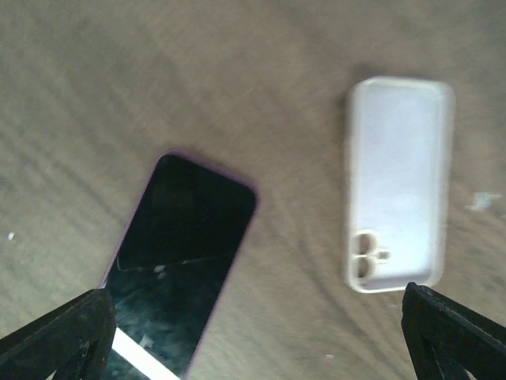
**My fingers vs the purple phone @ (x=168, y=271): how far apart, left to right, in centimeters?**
left by 5.8

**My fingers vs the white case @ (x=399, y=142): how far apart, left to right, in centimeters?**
right by 10.7

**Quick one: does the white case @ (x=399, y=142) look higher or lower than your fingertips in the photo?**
higher

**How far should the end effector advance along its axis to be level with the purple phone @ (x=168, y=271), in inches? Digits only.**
3.5

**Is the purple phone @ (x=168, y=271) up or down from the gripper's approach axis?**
down

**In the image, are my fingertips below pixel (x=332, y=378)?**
no

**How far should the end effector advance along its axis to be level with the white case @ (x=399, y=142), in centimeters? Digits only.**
15.4

